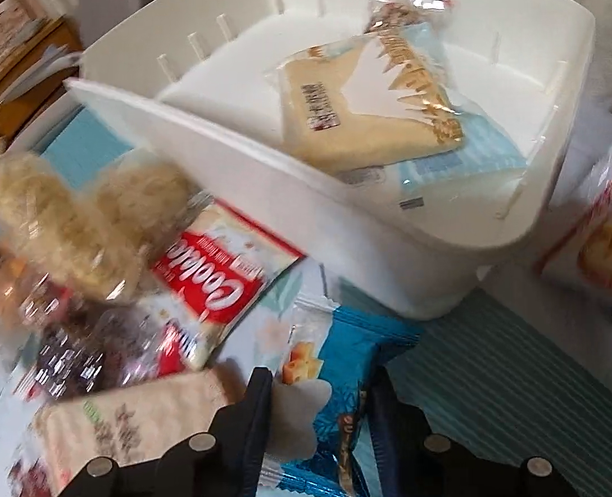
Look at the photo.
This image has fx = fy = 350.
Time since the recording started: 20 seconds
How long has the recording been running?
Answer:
20 seconds
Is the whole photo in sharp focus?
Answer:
No, parts of it are blurred, especially the packets on the left side.
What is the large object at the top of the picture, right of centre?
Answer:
It is a white plastic bin with a few packets inside.
Check whether the spot at (273,403) lies at a greater depth than the spot at (534,81). (yes/no)
Answer:
No
does the ribbed teal mat at (512,393) sit closer to the lens than the spot at (120,52) does
(yes/no)
Answer:
Yes
Checking: how far is the spot at (590,157) from my camera right now?
Answer:
175 mm
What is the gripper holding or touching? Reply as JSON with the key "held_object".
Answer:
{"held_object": "blue and white snack packet"}
